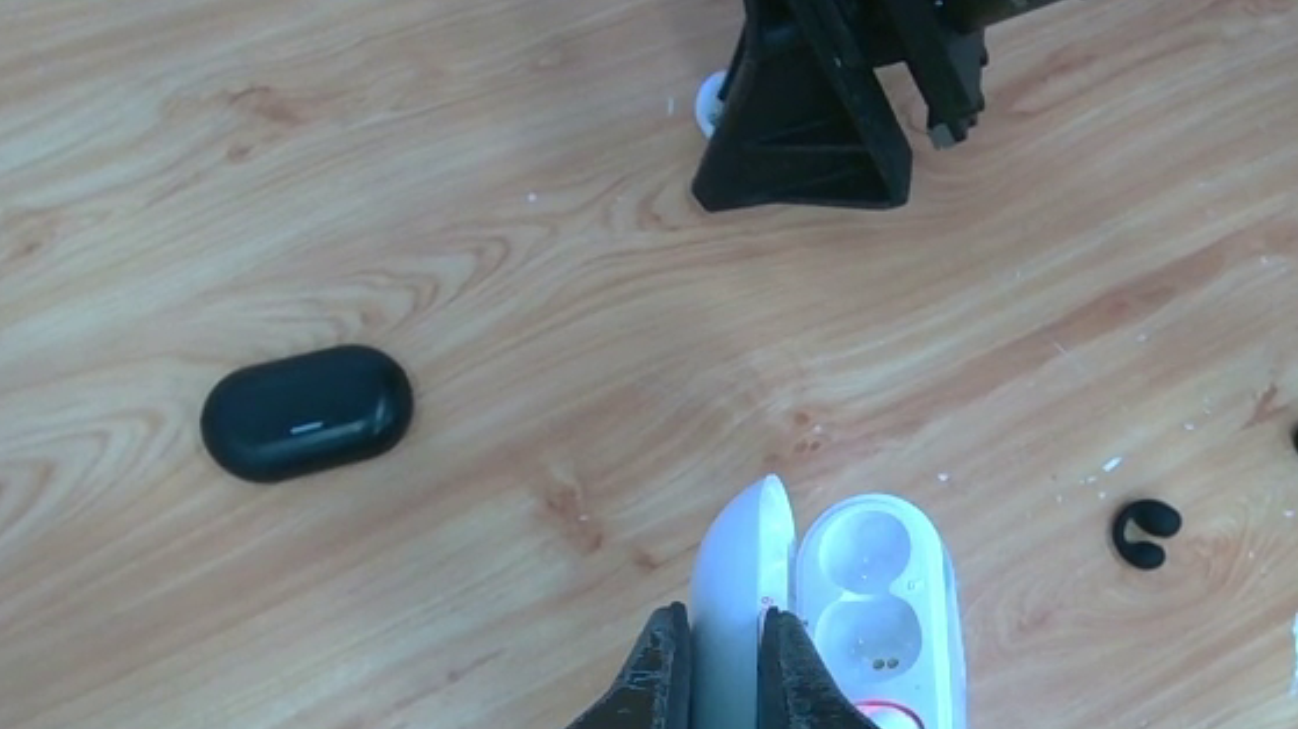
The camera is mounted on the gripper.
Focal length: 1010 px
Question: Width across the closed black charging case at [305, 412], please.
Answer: about 39 mm

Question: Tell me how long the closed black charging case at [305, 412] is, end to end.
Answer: about 67 mm

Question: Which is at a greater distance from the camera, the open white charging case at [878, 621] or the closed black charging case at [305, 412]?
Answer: the closed black charging case

